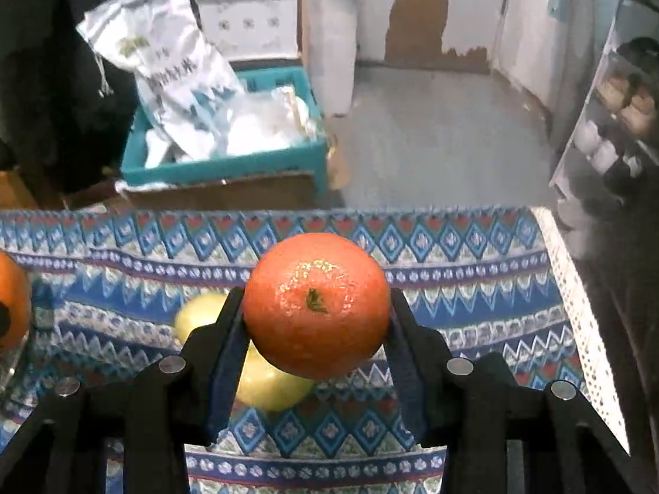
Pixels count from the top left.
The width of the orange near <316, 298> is 4 centimetres.
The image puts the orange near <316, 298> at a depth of 9 centimetres.
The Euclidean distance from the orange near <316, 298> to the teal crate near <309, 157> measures 51 centimetres.
